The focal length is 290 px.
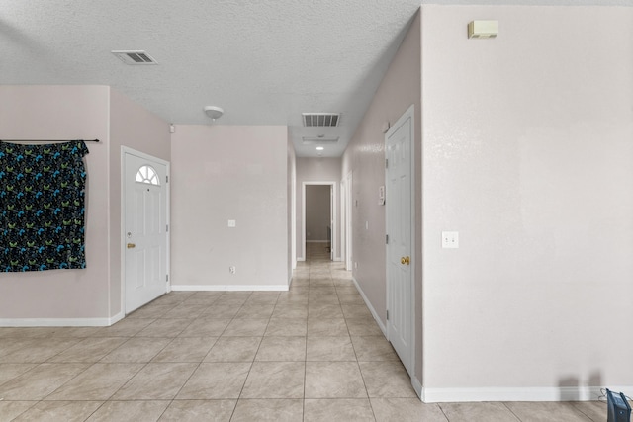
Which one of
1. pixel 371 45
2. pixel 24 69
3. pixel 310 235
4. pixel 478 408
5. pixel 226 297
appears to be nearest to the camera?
pixel 478 408

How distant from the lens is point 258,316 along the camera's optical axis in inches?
143

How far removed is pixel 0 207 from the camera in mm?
3139

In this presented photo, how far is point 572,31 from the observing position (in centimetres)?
203

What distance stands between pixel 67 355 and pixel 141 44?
290cm

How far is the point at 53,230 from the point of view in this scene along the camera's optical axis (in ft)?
10.4

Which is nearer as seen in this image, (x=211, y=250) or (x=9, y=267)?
(x=9, y=267)

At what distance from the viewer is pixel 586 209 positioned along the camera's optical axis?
202 cm

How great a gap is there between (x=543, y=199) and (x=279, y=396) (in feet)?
7.67

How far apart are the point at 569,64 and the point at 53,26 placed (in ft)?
12.8

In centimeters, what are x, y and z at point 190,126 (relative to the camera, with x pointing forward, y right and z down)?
(480, -211, -142)

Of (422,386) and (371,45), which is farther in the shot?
(371,45)

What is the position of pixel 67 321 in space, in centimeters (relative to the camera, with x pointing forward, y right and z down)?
(330, -287, 128)

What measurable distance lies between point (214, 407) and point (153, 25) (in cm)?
285

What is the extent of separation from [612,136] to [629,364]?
1.60m

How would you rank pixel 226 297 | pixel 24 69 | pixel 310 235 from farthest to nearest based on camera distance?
pixel 310 235
pixel 226 297
pixel 24 69

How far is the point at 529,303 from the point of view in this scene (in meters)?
2.00

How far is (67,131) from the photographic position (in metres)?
3.32

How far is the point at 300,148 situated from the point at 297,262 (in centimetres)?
297

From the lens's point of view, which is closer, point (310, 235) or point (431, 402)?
point (431, 402)

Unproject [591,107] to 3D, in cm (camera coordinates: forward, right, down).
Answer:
(203, 195, -74)

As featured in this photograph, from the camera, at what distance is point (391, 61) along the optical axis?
274 centimetres

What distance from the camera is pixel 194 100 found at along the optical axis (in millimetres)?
3744
